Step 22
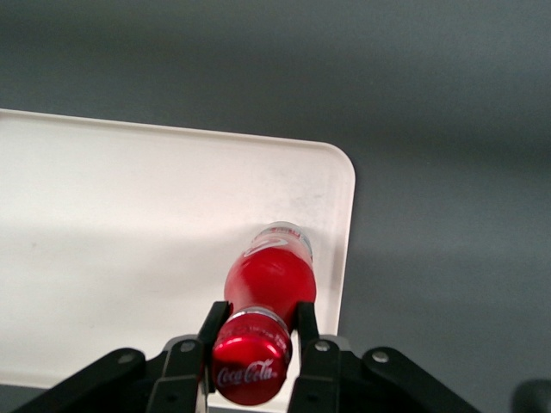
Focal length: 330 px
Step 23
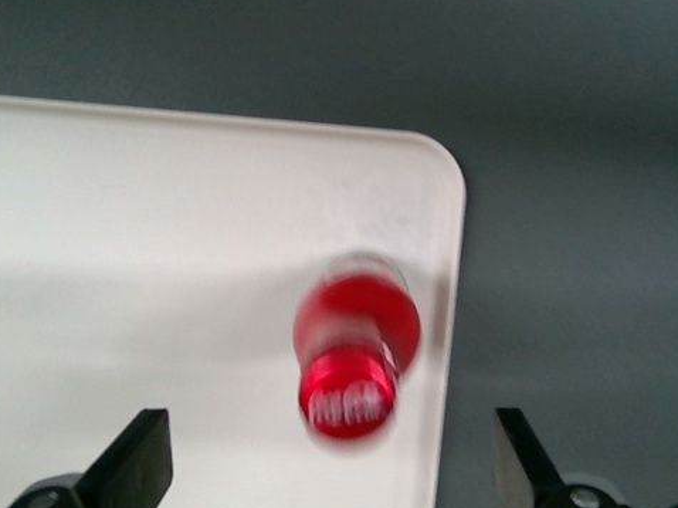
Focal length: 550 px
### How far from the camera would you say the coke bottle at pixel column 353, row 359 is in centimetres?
Close to 15.8 centimeters.

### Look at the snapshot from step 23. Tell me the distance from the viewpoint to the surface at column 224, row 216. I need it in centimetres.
32.9 centimeters, roughly.

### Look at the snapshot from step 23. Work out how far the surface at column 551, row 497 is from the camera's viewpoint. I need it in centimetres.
Close to 9.7 centimeters.

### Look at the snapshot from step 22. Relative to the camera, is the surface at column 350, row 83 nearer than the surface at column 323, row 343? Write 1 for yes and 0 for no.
0

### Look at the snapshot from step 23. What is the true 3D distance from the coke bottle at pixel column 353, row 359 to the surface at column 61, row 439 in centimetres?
That's roughly 26.6 centimeters.

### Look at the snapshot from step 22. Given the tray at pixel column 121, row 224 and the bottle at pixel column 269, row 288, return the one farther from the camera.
The tray.

